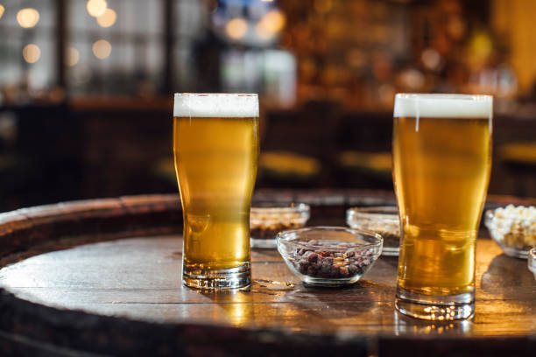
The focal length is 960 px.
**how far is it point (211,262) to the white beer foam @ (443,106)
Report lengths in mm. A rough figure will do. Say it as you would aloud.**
two hundred forty-six millimetres

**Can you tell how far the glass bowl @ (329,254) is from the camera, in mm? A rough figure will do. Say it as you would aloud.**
eight hundred forty-four millimetres

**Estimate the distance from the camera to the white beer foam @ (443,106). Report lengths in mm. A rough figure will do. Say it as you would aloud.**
seven hundred forty-seven millimetres

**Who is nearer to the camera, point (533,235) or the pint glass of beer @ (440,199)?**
the pint glass of beer @ (440,199)

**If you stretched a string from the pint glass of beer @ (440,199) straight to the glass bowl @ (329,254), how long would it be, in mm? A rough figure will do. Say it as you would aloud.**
one hundred thirty-four millimetres

